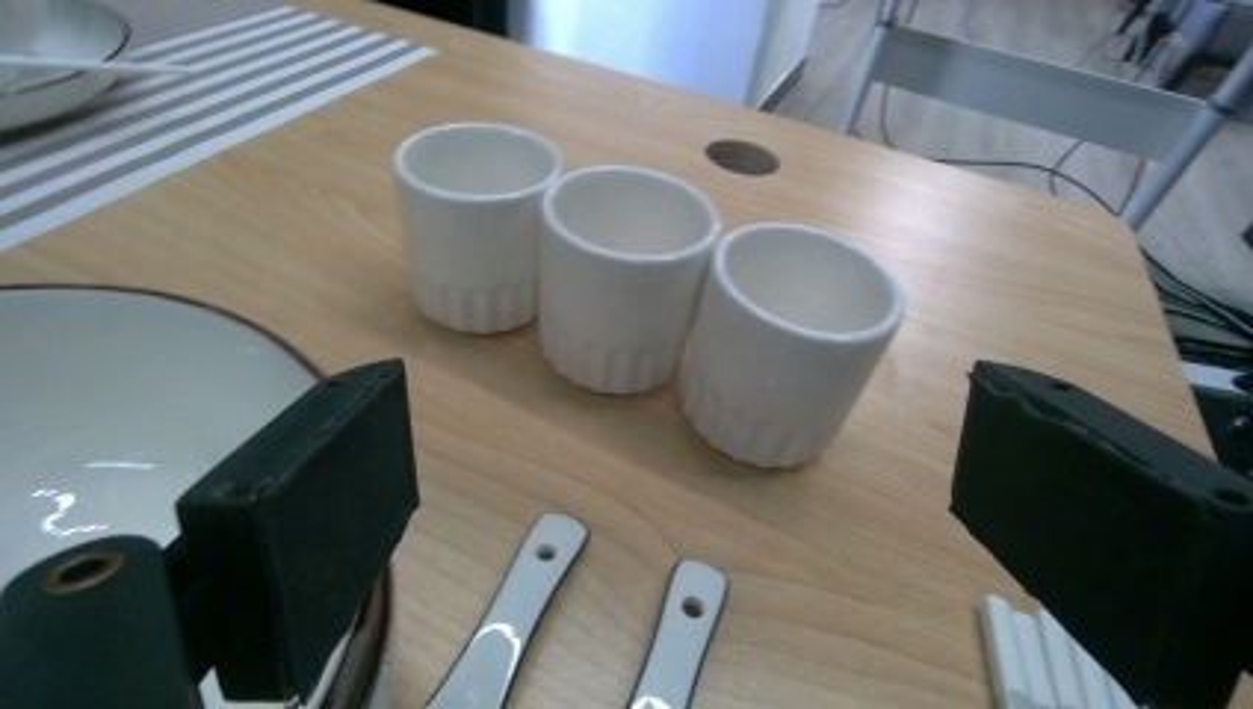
> Camera-to-cup at [802, 302] range?
243 millimetres
> how long the cup at [802, 302] is?
87 millimetres
> For my lab report, what is the width of the cup at [802, 302]?
59 millimetres
